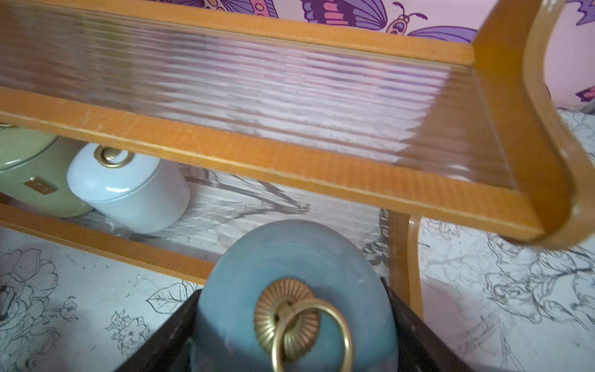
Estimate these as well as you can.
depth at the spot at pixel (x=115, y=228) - 24.2 centimeters
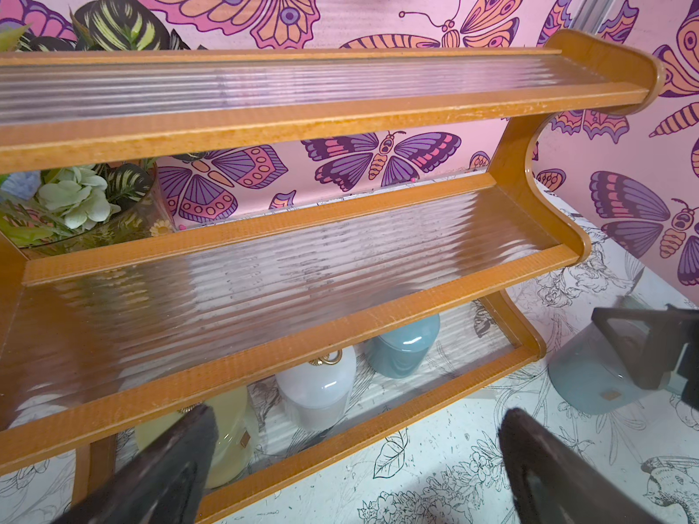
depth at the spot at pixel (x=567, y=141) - 65.2 centimeters
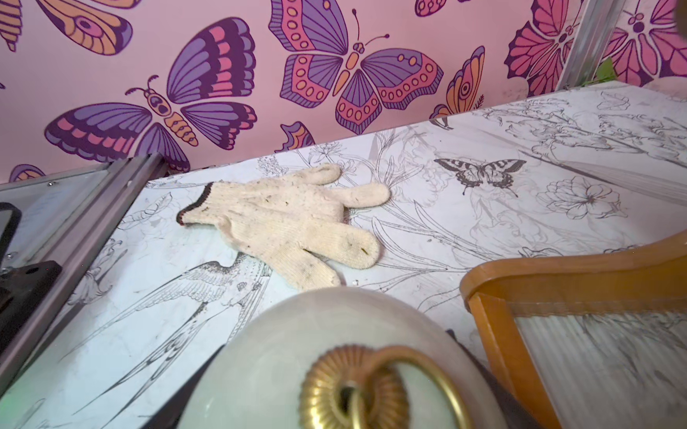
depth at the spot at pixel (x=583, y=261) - 14.2 centimeters
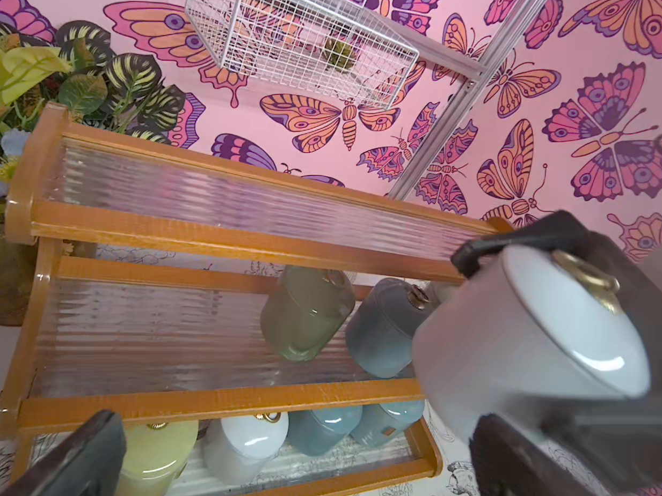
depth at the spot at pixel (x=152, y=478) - 29.6 centimeters
